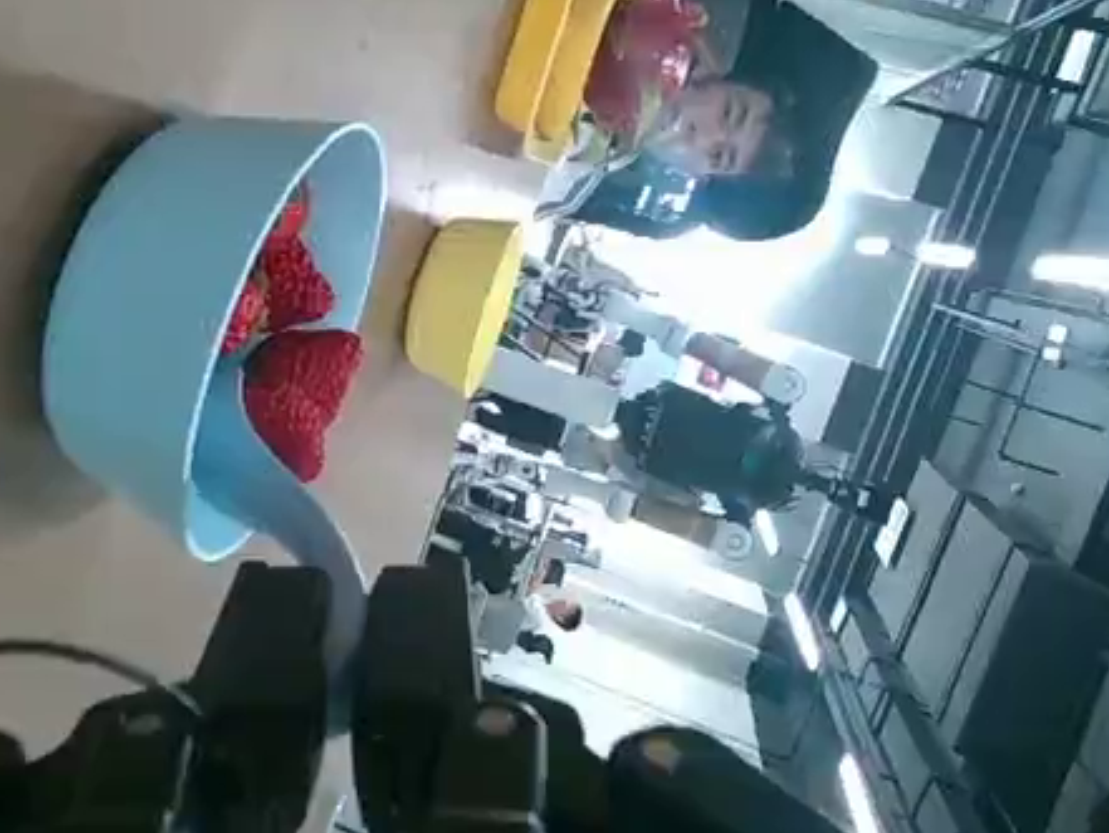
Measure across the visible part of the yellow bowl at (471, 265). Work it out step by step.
Actual size: about 10.2 cm
Edges: (439, 379), (482, 218)
Size in pixels = sqrt((482 - 439)^2 + (379 - 218)^2) = 167 px
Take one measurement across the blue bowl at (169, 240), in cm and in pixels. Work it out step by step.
Actual size: about 9.3 cm
Edges: (146, 511), (261, 120)
Size in pixels = sqrt((261 - 146)^2 + (511 - 120)^2) = 408 px
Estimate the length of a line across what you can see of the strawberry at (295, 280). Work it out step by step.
Actual size: about 2.5 cm
Edges: (287, 239), (304, 323)
Size in pixels = sqrt((304 - 287)^2 + (323 - 239)^2) = 86 px
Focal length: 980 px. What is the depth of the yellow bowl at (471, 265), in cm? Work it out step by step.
Depth = focal length * actual size / size in pixels = 980 * 10.2 / 167 = 59.9 cm
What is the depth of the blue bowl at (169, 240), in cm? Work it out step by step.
Depth = focal length * actual size / size in pixels = 980 * 9.3 / 408 = 22.3 cm
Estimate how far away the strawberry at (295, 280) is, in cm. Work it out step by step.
Depth = focal length * actual size / size in pixels = 980 * 2.5 / 86 = 28.5 cm
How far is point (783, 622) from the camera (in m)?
6.730
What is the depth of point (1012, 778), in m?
4.873
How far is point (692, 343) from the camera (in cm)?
255.5
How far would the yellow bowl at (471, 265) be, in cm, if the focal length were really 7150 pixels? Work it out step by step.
Depth = focal length * actual size / size in pixels = 7150 * 10.2 / 167 = 436.7 cm
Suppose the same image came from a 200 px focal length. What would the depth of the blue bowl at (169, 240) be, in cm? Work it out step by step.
Depth = focal length * actual size / size in pixels = 200 * 9.3 / 408 = 4.6 cm
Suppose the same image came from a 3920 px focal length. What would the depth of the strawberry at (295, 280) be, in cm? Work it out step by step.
Depth = focal length * actual size / size in pixels = 3920 * 2.5 / 86 = 114.0 cm
